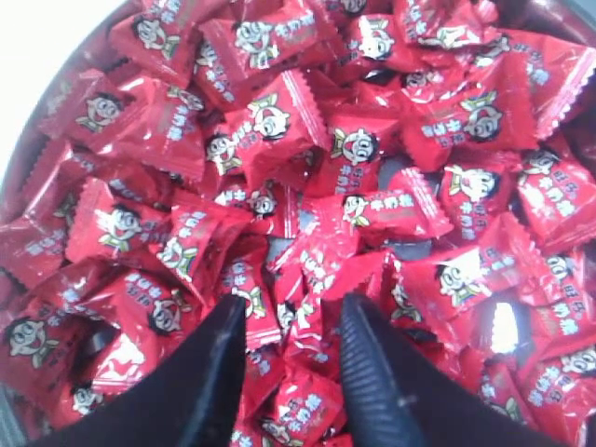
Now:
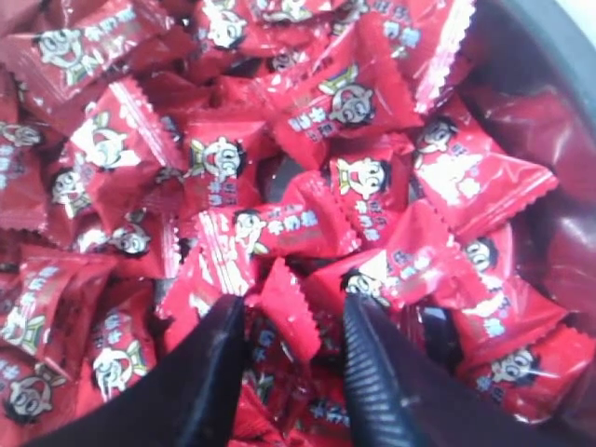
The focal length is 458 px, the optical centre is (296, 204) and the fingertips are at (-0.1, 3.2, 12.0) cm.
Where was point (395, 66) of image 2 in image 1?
[528, 97]
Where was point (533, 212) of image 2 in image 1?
out of view
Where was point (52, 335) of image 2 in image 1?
[199, 266]
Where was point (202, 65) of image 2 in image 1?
[348, 70]
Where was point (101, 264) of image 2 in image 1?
[238, 217]
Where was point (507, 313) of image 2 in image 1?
[582, 315]
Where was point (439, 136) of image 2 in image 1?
[543, 162]
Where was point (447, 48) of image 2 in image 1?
[569, 91]
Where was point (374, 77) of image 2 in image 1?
[507, 103]
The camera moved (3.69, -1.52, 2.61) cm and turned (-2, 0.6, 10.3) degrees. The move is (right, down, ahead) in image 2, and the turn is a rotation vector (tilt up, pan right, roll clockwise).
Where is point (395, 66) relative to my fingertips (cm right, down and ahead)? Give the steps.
Match in image 1: (528, 97)
Lens distortion: small
Without the rotation = (528, 97) rotated by (2, -0.6, -10.3) degrees = (500, 41)
Parallax in x = 500 − 395 = 105 px
Pixels from centre = 500 − 296 = 204 px
Depth = (focal length × move right − pixels from centre × move ahead) / parallax = (458 × 3.69 − 204 × 2.61) / 105 = (1690.02 − 532.44) / 105 = 1157.58 / 105 = 11.0 cm
Right of the camera = (x − centre x) × depth / focal length = (395 − 296) × 11.0 / 458 = 2.4 cm
Down from the camera = (y − centre y) × depth / focal length = (66 − 204) × 11.0 / 458 = -3.3 cm
From the fingertips = (right, down, depth) − fingertips = (2.4, -3.3, 11.0) − (-0.1, 3.2, 12.0) = (2.5, -6.5, -1.0) cm
Is that point where the fingertips would close? no
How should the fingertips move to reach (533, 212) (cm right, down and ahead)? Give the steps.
Match in image 1: out of view, so can't triangulate
Estimated depth ≈ 12.8 cm
Right of the camera = (x − centre x) × depth / focal length = (533 − 296) × 12.8 / 458 = 6.6 cm
Down from the camera = (y − centre y) × depth / focal length = (212 − 204) × 12.8 / 458 = 0.2 cm
From the fingertips = (right, down, depth) − fingertips = (6.6, 0.2, 12.8) − (-0.1, 3.2, 12.0) = (6.7, -3.0, 0.8) cm
Is that point where the fingertips would close? no
